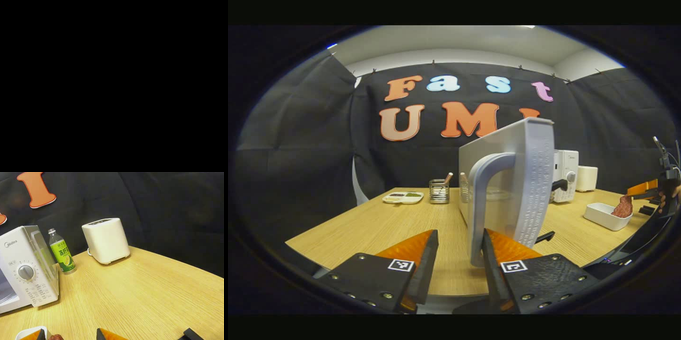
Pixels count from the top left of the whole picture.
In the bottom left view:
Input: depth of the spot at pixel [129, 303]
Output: 29 cm.
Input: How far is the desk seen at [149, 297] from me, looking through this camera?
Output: 30 cm.
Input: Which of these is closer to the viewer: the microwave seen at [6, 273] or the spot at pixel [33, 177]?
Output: The microwave seen at [6, 273].
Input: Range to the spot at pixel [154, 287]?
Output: 33 cm.
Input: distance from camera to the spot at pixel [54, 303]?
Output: 36 cm.
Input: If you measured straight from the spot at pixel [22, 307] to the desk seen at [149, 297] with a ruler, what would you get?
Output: 40 cm.
